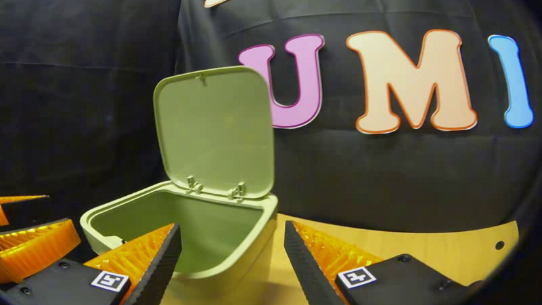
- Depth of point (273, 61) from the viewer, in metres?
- 0.659 metres or so.
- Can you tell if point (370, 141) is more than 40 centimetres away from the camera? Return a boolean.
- True
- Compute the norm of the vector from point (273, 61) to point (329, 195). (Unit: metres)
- roughly 0.528 metres
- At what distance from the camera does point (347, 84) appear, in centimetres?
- 56.6 centimetres.
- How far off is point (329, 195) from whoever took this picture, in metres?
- Approximately 0.663 metres.
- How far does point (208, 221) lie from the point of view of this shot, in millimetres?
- I'd estimate 370 millimetres.
